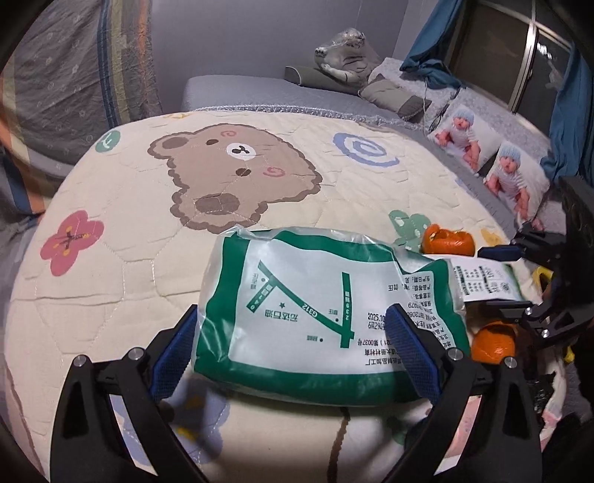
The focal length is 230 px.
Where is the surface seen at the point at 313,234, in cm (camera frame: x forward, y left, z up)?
(12.8, -0.9, 0.4)

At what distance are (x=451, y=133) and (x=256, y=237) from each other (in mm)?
1441

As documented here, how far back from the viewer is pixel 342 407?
0.356 feet

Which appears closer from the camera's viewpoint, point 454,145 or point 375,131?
point 375,131

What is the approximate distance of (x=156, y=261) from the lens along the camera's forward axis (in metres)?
0.150

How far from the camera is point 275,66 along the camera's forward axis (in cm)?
144.3

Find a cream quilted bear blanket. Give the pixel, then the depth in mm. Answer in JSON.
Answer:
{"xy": [123, 282], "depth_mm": 131}

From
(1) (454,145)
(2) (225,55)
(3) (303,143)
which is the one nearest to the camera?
(3) (303,143)

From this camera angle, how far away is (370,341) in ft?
0.320

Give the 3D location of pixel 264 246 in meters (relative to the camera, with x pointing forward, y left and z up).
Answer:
(0.114, 0.016, -0.003)

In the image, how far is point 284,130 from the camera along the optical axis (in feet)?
1.134

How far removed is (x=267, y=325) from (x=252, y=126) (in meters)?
0.334

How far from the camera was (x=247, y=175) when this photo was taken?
24.1cm

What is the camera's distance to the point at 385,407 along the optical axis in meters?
0.109

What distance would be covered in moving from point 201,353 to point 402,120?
63.75 inches

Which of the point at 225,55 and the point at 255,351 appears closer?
the point at 255,351

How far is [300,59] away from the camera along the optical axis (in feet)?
4.782
